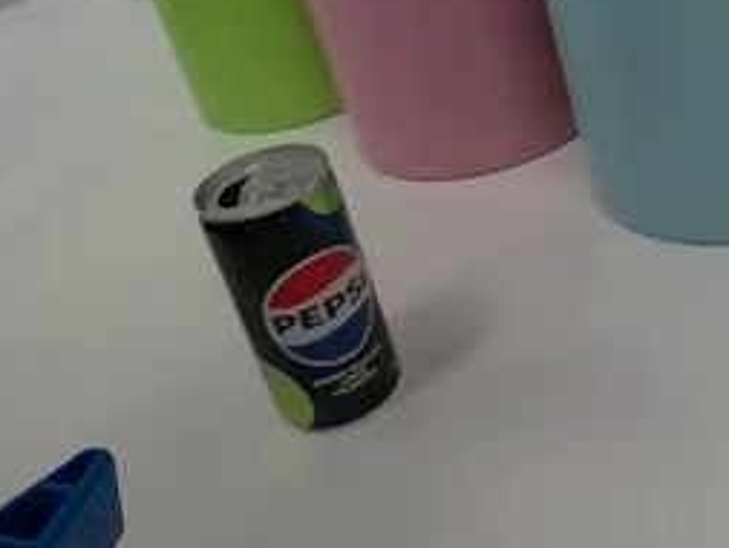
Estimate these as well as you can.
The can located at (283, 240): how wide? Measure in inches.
I'd estimate 2.0 inches.
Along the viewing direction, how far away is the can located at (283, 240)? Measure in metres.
I'd estimate 0.405 metres.
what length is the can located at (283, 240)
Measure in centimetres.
About 11.0 centimetres, I think.
